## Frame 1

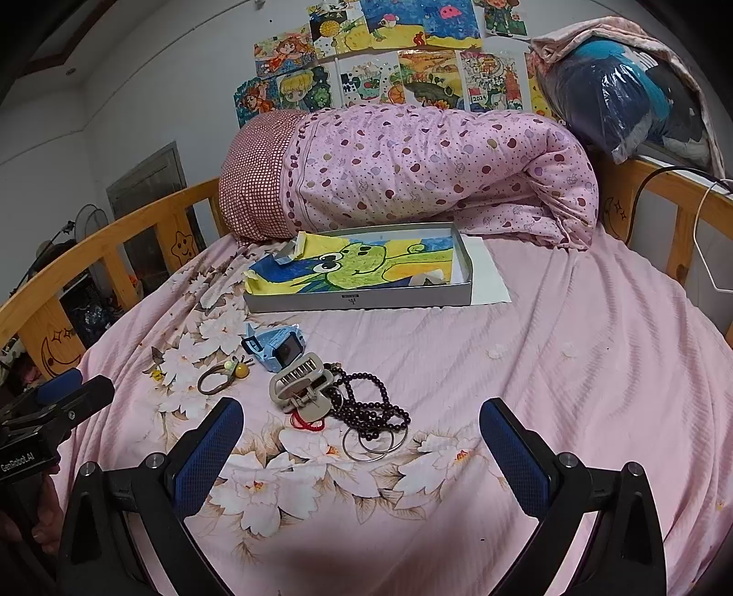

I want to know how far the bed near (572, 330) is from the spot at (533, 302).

The vector from the bed near (572, 330) to the spot at (533, 302) has a length of 7.6cm.

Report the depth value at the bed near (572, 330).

The camera depth at the bed near (572, 330) is 26.2cm.

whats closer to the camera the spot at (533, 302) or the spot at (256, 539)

Depth-wise, of the spot at (533, 302) and the spot at (256, 539), the nearer is the spot at (256, 539).

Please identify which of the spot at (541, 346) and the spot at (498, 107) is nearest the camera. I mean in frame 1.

Between the spot at (541, 346) and the spot at (498, 107), the lens is nearest to the spot at (541, 346).

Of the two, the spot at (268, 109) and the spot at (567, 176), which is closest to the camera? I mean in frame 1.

Of the two, the spot at (268, 109) and the spot at (567, 176), the one nearest the camera is the spot at (567, 176).

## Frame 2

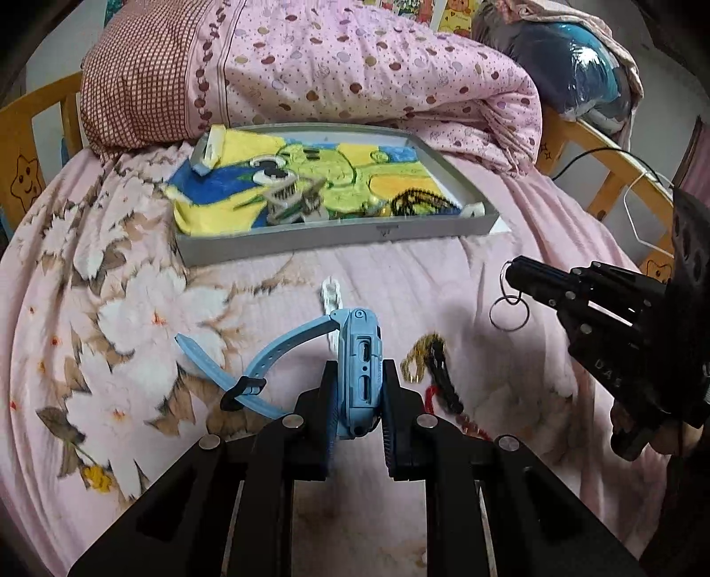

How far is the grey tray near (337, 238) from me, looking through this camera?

From the lens, the grey tray near (337, 238) is about 23.0cm away.

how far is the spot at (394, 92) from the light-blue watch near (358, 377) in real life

A straight line from the light-blue watch near (358, 377) to the spot at (394, 92) would be 41.8cm long.

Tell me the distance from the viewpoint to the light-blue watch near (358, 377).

Relative to the camera, the light-blue watch near (358, 377) sits at a depth of 9.7cm.

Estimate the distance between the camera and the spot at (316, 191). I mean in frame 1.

Relative to the camera, the spot at (316, 191) sits at a depth of 54.2cm.

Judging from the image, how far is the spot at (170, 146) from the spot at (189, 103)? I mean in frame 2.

The vector from the spot at (170, 146) to the spot at (189, 103) has a length of 10.5cm.

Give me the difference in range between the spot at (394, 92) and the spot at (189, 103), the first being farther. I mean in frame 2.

The extra depth of the spot at (394, 92) over the spot at (189, 103) is 7.0cm.

